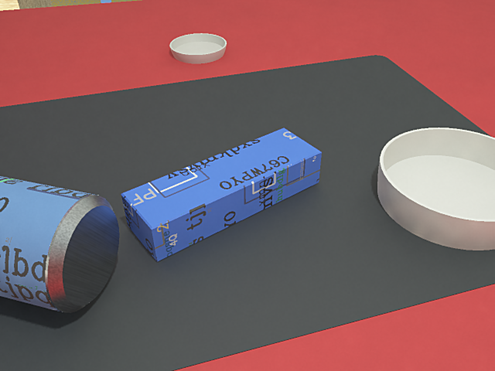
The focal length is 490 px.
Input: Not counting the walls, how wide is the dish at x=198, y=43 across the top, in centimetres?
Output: 5.0 centimetres
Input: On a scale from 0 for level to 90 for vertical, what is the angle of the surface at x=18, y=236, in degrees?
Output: 38 degrees
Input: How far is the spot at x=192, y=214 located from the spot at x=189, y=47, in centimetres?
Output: 26.8 centimetres
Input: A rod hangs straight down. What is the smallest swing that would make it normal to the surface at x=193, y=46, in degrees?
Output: 0 degrees
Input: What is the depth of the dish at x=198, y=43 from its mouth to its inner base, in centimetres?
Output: 0.7 centimetres
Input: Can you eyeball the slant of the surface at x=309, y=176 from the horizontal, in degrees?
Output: 90 degrees
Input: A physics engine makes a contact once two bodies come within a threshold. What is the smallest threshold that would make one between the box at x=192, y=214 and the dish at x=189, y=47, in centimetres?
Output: 16.4 centimetres
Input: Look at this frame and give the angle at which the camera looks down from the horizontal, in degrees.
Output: 38 degrees
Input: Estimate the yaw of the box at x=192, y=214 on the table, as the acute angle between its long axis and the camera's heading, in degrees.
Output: 54 degrees
